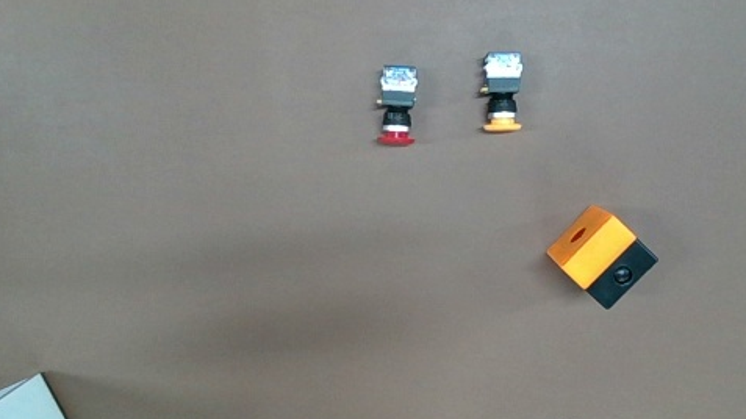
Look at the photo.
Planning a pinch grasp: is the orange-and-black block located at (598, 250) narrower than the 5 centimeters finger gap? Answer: No.
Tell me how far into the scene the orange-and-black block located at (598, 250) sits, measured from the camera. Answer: That's 58.4 centimeters.
